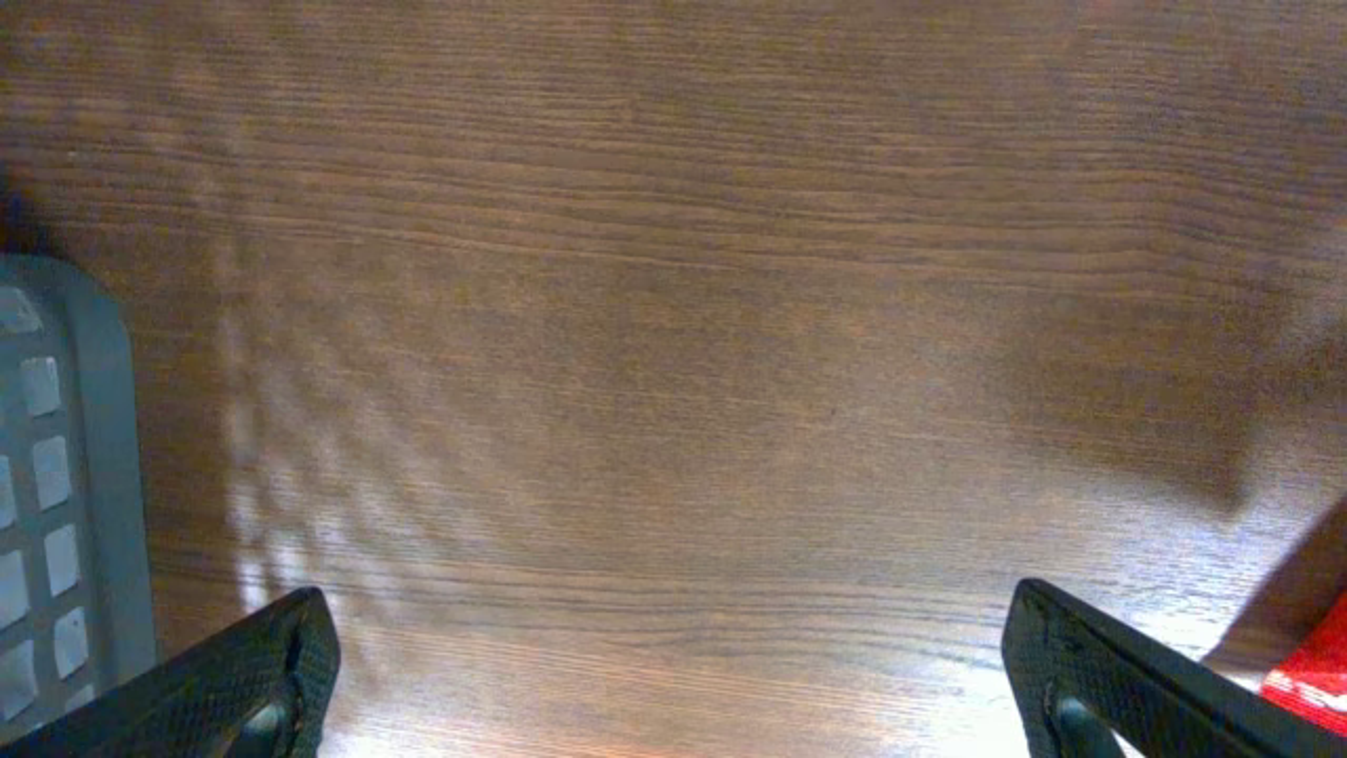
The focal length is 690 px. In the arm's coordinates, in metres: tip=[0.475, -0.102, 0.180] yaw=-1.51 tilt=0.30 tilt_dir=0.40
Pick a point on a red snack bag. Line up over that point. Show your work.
Red snack bag: at (1308, 683)
Where the gripper would land: (722, 383)
Error right in the image ≈ 0.236 m
Error up in the image ≈ -0.115 m
Image right, in the arm's axes = (cos(yaw), sin(yaw)) = (cos(-1.51), sin(-1.51)) = (0.061, -0.998)
Image up, in the arm's axes = (-sin(yaw), cos(yaw)) = (0.998, 0.061)
Move = error right · image right + error up · image up = 0.236 · (0.061, -0.998) + (-0.115) · (0.998, 0.061) = (-0.100, -0.243) m
Target = tip + move = (0.475, -0.102) + (-0.100, -0.243) = (0.375, -0.345) m
Length of the move = √((-0.100)² + (-0.243)²) = 0.263 m
Lined up before the move (within 0.02 m)? 0.263 ≥ 0.02, so no
